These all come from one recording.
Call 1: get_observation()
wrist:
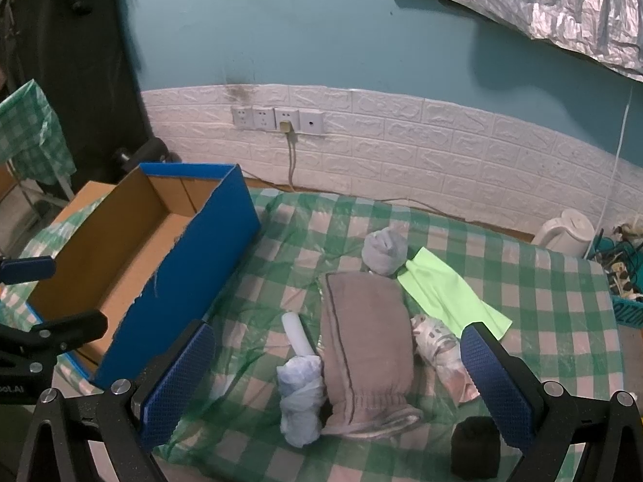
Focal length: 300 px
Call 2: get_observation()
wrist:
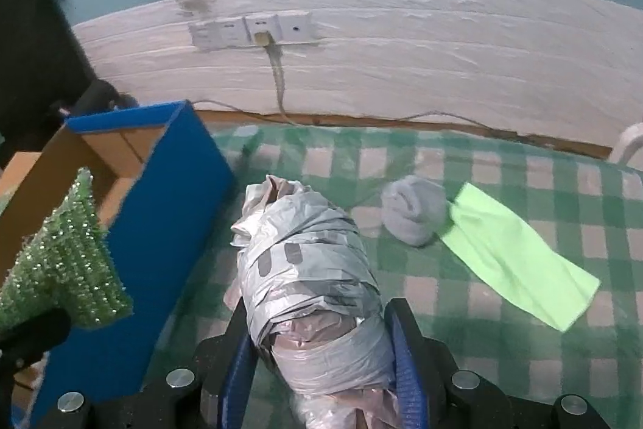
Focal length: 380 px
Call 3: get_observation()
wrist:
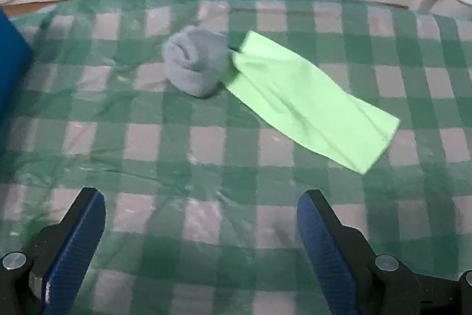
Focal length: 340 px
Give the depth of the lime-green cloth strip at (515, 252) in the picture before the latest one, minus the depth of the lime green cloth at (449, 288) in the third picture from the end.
-6.5 cm

